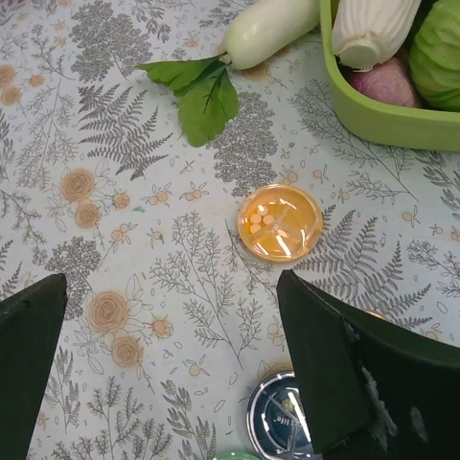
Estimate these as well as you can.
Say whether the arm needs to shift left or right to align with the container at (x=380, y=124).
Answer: Confirmed: right.
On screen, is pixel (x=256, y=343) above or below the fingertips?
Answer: In the image, pixel (x=256, y=343) is below the fingertips.
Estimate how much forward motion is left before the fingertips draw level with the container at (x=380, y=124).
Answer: 19.4 centimeters along the approach axis.
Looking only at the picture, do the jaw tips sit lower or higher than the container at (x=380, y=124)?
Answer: The jaw tips are lower in the picture.
